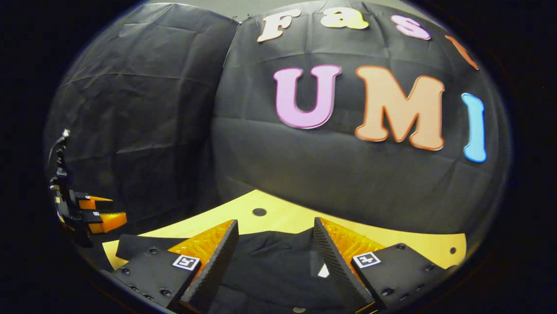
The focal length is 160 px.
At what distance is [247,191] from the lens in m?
0.854

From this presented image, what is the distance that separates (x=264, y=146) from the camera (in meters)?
0.749

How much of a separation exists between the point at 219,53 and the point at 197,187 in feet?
3.476

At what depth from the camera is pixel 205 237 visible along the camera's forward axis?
0.335 ft

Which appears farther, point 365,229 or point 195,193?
point 195,193

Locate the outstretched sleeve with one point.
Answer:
(140,244)

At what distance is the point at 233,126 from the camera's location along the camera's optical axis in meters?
0.853

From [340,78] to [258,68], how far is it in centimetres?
42.7

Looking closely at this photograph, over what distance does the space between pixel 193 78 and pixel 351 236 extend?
1048 millimetres

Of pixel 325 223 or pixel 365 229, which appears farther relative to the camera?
pixel 365 229

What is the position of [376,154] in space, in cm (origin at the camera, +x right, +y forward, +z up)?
(34.5, 49.0, 1.6)

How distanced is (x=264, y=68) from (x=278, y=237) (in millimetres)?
819

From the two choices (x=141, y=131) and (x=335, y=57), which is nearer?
(x=335, y=57)

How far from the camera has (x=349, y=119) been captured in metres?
0.529

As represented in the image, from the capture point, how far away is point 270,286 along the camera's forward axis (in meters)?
0.236

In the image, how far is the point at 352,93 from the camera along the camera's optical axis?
0.503m

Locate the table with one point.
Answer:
(403, 243)

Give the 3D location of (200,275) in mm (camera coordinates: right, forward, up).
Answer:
(-41, 54, -70)

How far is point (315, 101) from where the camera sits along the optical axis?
0.589 metres
